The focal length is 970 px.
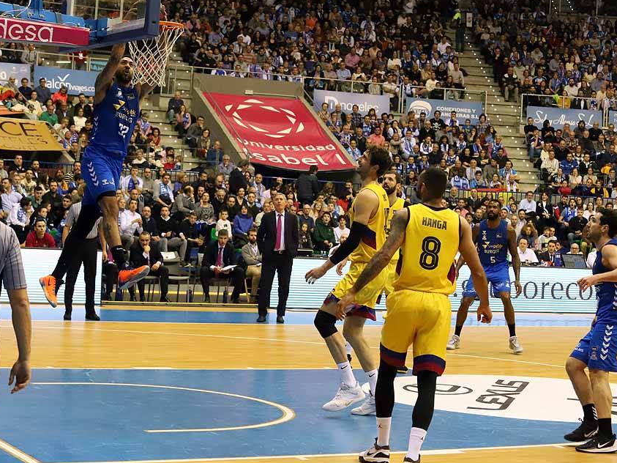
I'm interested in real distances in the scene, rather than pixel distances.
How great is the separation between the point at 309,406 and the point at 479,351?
19.1 feet

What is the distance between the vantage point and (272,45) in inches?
1219

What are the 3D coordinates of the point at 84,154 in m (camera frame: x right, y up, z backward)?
(-2.03, 0.70, -8.82)

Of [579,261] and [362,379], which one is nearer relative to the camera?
[362,379]

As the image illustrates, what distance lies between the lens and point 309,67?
30861 millimetres

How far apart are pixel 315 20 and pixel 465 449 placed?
2657 cm

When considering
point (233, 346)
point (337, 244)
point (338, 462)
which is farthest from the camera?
point (337, 244)

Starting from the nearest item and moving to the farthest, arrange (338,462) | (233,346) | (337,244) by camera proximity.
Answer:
(338,462)
(233,346)
(337,244)

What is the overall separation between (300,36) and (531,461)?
85.3ft

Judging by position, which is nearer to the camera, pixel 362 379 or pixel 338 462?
pixel 338 462

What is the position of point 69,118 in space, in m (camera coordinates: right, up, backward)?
(-5.79, 2.74, -23.54)

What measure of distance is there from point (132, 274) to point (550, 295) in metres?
15.0

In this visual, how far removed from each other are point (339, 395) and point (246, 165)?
1533 centimetres

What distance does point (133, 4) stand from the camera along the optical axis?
1002 cm

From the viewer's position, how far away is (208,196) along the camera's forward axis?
69.9ft

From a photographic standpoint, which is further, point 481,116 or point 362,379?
point 481,116

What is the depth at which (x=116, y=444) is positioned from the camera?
7036 millimetres

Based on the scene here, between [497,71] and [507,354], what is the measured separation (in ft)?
74.6

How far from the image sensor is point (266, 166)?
26340 mm

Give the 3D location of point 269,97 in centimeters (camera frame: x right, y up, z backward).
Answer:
(-120, 413, -3010)

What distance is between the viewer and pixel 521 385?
35.7 ft

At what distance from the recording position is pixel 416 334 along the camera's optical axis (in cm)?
682

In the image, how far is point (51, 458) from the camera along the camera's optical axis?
6481mm
